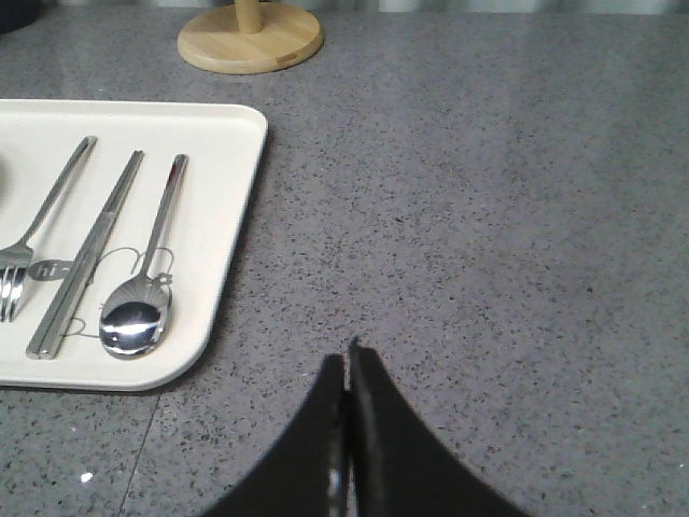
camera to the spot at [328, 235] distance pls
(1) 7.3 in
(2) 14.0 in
2
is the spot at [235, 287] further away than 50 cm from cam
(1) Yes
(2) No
2
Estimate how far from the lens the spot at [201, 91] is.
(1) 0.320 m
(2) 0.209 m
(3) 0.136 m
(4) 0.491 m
4
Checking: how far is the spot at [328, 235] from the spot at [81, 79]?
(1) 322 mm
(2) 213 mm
1
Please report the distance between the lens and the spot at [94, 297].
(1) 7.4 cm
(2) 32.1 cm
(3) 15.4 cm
2
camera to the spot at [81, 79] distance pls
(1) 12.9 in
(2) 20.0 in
2
